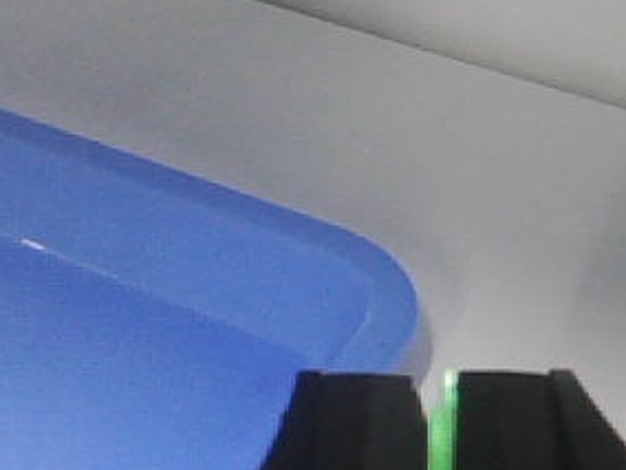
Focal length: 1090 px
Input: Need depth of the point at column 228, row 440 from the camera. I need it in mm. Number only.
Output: 294
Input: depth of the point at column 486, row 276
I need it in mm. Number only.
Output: 359
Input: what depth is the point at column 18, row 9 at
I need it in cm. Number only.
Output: 49.3
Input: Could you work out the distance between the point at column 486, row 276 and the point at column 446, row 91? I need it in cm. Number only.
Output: 12.3
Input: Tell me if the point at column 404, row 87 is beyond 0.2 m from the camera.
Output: Yes
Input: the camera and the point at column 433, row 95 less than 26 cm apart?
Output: No
